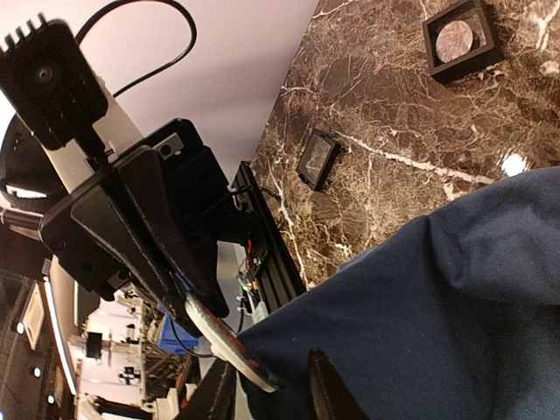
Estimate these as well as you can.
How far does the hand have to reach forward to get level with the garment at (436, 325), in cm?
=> about 4.3cm
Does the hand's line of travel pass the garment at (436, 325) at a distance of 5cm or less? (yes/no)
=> no
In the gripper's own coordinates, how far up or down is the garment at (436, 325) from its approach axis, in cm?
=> 3.7cm down
